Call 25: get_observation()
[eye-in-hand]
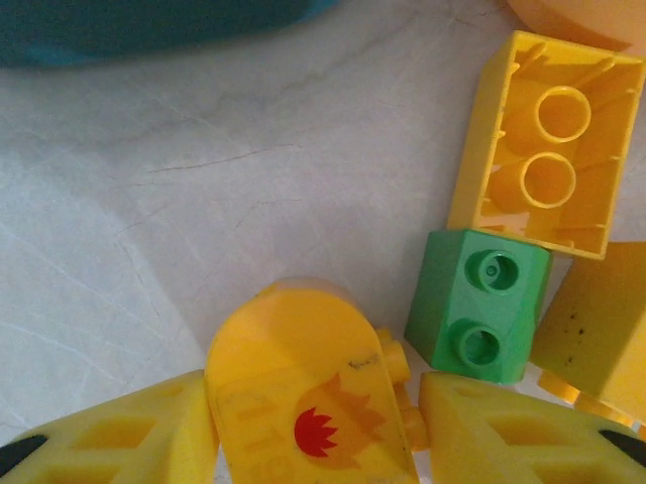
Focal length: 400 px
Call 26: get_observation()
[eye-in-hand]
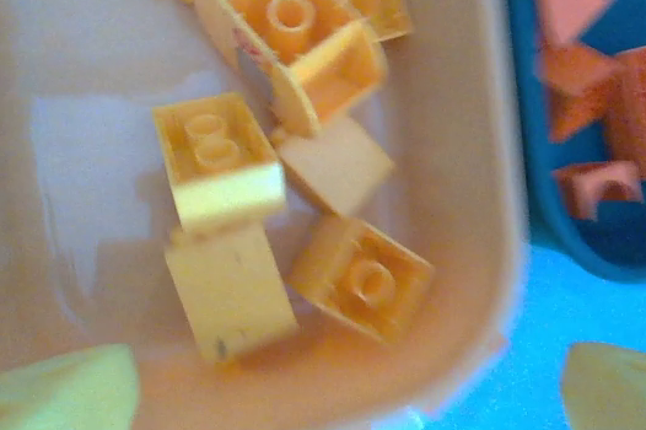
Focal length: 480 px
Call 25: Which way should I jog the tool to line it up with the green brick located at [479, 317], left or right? right
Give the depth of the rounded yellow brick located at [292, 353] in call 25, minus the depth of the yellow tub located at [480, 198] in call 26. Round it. -9cm
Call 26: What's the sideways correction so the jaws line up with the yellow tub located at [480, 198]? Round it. right 5cm
